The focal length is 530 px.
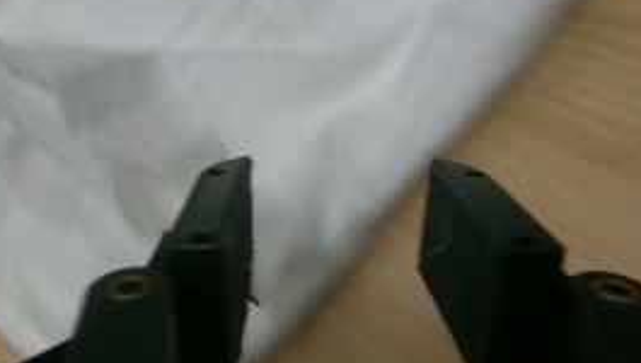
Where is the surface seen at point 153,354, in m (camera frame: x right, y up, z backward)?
(-0.019, -0.020, -0.060)

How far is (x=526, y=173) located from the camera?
0.18 metres

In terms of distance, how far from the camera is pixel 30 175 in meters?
0.21

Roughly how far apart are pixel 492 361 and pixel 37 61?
23.9 centimetres

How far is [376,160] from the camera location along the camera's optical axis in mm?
190

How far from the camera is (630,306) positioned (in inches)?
2.78

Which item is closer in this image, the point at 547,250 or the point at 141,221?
the point at 547,250

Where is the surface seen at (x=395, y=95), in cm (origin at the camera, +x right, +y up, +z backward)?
(2.9, 3.3, -20.6)

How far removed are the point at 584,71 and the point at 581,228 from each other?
71 millimetres

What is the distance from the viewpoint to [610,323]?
2.65 inches

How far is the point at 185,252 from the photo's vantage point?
75 mm

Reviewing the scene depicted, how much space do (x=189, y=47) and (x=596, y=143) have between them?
171mm

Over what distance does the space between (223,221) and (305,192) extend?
0.10 metres

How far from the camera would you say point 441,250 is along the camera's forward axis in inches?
3.81

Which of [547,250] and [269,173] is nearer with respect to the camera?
[547,250]

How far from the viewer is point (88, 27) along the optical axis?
0.844ft
